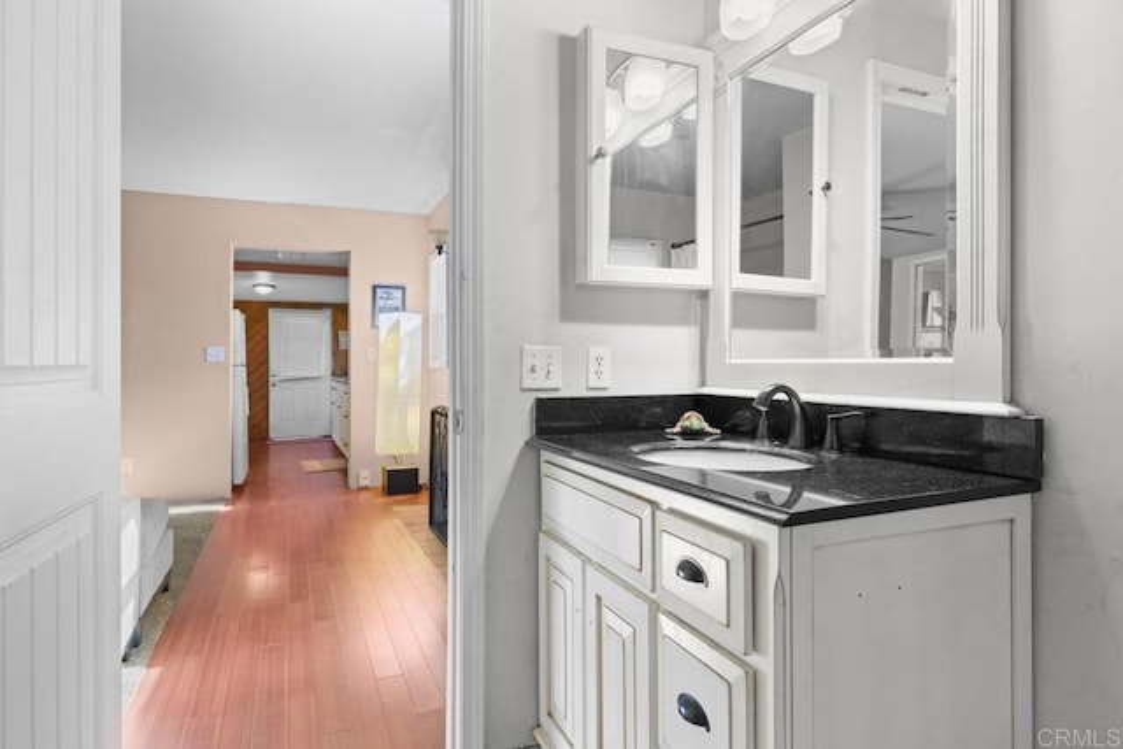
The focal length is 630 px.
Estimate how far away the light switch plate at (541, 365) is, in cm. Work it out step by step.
Opposite edges: (541, 345), (541, 391)
Physical size ≈ 12.5 cm
Apparent size = 391 - 345 = 46 px
Depth = focal length * physical size / apparent size = 630 * 12.5 / 46 = 171.2 cm
